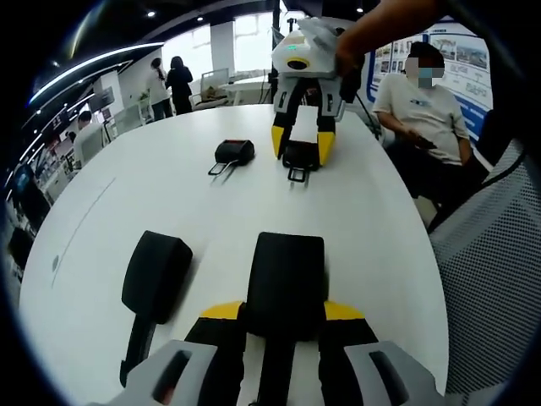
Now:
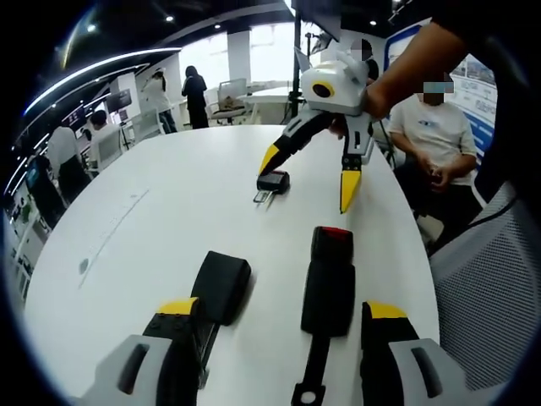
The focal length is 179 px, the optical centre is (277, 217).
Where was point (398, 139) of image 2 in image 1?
[386, 118]
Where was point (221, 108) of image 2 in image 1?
[203, 99]
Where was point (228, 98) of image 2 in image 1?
[210, 88]
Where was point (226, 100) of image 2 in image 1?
[208, 90]
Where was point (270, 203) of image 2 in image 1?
[229, 175]
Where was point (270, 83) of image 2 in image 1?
[254, 72]
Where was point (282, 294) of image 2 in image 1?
[229, 282]
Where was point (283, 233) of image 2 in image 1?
[238, 206]
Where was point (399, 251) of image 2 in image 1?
[390, 225]
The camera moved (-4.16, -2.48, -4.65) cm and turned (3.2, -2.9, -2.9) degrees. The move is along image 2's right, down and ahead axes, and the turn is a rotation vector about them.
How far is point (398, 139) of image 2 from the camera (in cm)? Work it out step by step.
Match in image 1: (386, 118)
Lens distortion: too large to triangulate
Depth by eye ≈ 74.8 cm
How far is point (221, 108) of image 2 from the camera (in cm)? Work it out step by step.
Match in image 1: (203, 99)
Lens distortion: too large to triangulate
Depth by eye ≈ 221.0 cm
